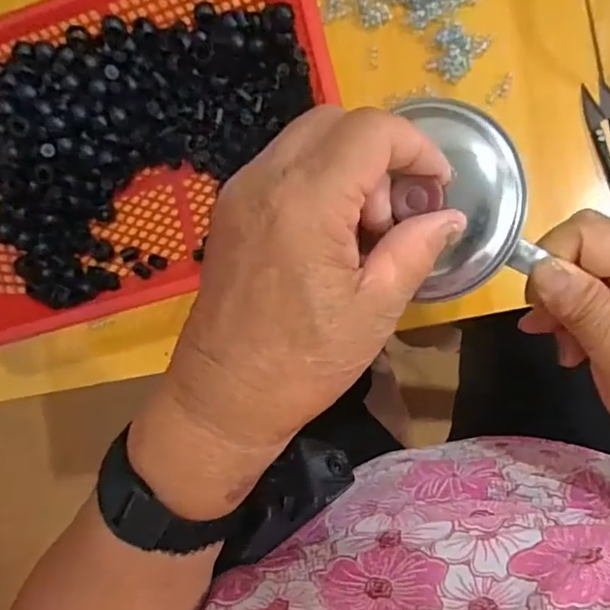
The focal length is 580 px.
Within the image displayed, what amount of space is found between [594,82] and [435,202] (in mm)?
262

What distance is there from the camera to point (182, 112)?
0.48 m

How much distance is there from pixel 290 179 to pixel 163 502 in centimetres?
12.7

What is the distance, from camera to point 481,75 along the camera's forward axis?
0.43 metres

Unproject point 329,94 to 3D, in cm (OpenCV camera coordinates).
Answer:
(2.0, -13.3, 39.0)

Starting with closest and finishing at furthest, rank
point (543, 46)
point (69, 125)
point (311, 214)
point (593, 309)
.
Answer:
1. point (311, 214)
2. point (593, 309)
3. point (543, 46)
4. point (69, 125)

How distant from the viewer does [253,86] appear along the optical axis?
453mm

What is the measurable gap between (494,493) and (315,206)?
0.717 feet

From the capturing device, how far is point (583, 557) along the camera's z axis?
0.732 feet

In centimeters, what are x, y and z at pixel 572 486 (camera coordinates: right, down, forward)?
(16.1, 10.9, 32.0)

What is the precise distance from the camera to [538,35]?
0.42 meters

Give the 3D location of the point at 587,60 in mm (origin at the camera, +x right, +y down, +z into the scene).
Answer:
(205, -172, 412)

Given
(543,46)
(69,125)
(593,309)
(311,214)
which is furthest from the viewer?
(69,125)

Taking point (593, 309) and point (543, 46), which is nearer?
point (593, 309)

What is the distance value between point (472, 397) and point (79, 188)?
1.203ft

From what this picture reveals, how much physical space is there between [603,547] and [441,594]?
7.3cm

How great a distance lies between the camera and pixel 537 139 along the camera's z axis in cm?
42.3

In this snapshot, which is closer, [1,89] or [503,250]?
[503,250]

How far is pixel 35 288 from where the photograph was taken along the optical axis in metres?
0.48

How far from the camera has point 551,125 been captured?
41.8cm

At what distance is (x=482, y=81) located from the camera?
43.3 cm

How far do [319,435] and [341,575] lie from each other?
45.1 cm

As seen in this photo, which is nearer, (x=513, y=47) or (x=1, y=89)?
(x=513, y=47)
